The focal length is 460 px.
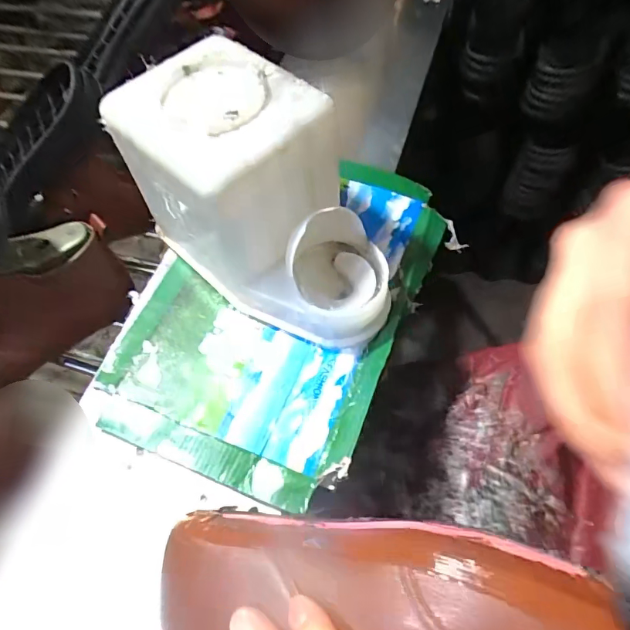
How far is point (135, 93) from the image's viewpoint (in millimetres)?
352

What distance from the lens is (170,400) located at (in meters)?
0.397

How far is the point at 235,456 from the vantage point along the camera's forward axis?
372 millimetres

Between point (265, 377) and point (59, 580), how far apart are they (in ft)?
0.737

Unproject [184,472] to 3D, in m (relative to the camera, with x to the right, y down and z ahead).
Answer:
(-0.107, 0.129, 0.374)

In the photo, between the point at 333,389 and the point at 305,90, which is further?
the point at 333,389

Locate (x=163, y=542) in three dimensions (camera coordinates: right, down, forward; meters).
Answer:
(-0.120, 0.179, 0.359)

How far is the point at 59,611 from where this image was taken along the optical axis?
0.347 metres

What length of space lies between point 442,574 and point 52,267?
1.320 feet

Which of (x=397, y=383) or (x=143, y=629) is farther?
(x=397, y=383)

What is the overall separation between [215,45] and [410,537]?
0.386m

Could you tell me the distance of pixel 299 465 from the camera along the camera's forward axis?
365mm

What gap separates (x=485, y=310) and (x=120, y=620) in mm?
1126

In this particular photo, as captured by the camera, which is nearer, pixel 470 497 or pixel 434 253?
pixel 470 497

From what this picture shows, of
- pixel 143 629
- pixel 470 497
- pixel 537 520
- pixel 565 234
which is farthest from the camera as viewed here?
pixel 470 497

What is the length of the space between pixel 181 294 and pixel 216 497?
0.663 feet

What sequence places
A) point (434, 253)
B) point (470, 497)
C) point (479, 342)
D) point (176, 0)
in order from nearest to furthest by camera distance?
point (470, 497) < point (434, 253) < point (176, 0) < point (479, 342)

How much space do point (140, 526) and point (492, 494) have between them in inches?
11.98

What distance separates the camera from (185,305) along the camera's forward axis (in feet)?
1.487

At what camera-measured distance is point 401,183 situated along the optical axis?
1.700ft

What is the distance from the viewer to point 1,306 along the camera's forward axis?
1.364ft

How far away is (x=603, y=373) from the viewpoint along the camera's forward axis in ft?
0.507

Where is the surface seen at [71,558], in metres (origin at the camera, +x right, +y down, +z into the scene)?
(-0.194, 0.194, 0.363)
